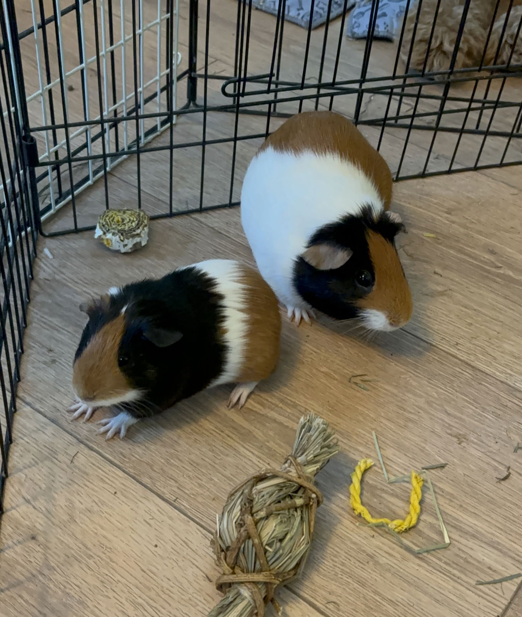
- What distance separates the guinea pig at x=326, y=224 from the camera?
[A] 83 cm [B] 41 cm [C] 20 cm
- [A] 83 cm
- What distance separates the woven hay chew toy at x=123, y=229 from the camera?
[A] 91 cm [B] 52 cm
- [A] 91 cm
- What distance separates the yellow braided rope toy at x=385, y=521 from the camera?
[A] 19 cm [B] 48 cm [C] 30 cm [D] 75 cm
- [D] 75 cm
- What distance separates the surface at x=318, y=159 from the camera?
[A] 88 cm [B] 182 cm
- [A] 88 cm
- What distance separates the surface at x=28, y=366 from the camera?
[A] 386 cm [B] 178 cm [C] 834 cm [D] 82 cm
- [D] 82 cm
